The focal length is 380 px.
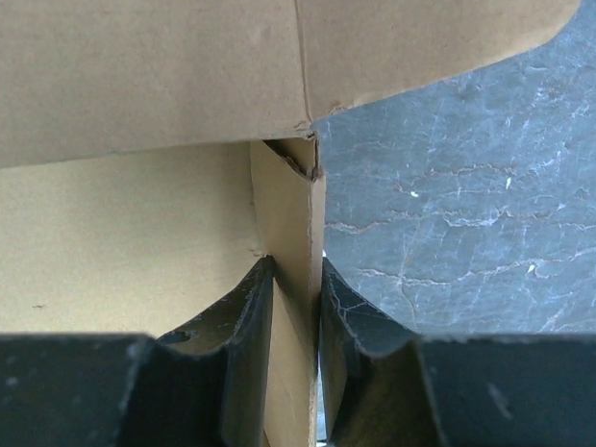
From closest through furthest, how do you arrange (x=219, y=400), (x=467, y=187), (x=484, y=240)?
(x=219, y=400), (x=467, y=187), (x=484, y=240)

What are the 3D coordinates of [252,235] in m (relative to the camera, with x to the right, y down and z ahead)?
(-0.022, 0.005, 0.179)

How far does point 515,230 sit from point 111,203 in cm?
21.8

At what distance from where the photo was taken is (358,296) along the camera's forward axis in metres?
0.10

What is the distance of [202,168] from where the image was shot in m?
0.16

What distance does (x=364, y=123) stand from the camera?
6.14 inches

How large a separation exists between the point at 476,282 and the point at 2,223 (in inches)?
9.57

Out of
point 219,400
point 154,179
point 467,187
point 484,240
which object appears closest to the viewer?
point 219,400

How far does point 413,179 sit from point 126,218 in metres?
0.13

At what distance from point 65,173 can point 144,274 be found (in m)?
0.05

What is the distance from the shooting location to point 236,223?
0.575 feet

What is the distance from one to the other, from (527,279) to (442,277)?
0.07 meters

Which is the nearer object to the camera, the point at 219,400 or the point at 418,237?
the point at 219,400

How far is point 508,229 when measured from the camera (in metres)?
0.22

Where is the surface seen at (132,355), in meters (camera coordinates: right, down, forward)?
(-0.015, 0.012, 0.033)

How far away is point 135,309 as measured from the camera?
173mm

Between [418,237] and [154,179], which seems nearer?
[154,179]

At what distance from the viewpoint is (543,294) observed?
0.27 m

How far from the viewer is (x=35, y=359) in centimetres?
3.3

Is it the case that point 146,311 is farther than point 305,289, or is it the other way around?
point 146,311

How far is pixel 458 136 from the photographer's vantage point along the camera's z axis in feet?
0.58

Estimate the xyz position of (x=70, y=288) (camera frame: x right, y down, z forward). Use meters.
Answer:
(-0.097, 0.028, 0.159)

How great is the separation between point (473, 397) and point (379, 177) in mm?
147
